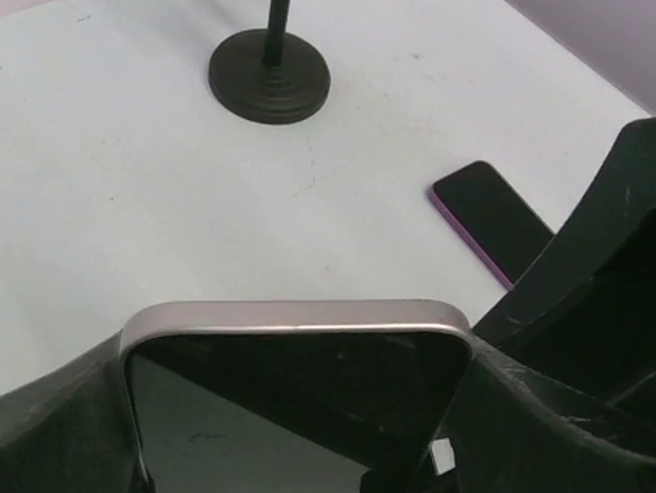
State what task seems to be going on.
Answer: The gripper seems to be picking up or moving a phone.
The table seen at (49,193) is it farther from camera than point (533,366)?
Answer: Yes
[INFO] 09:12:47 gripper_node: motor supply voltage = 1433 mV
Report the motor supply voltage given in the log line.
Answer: The motor supply voltage is 1433 mV.
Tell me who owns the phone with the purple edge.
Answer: Can't tell from the photo.
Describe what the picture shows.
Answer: A gripper's dark fingers are around a phone-like device with a pinkish metallic frame, above a white surface holding a purple-edged phone and a round black base with a post.
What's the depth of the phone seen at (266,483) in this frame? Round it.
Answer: I'd say 0.14 m.
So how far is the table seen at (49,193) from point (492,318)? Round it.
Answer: The distance is about 0.37 m.
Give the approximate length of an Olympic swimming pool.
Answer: An Olympic swimming pool is 50 metres long.
